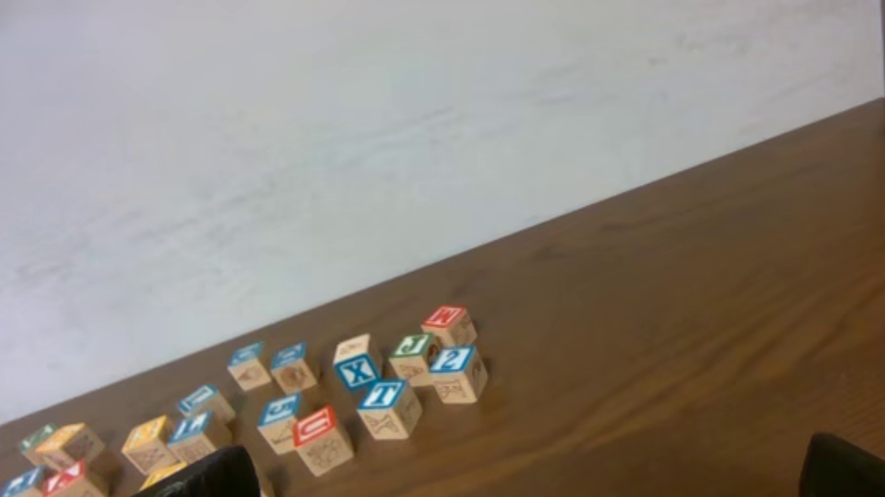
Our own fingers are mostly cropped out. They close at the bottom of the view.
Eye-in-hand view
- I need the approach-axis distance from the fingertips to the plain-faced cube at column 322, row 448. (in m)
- 0.217 m
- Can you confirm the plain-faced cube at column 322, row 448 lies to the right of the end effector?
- no
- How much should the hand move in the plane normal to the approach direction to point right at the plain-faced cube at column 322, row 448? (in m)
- left by 0.135 m; down by 0.175 m
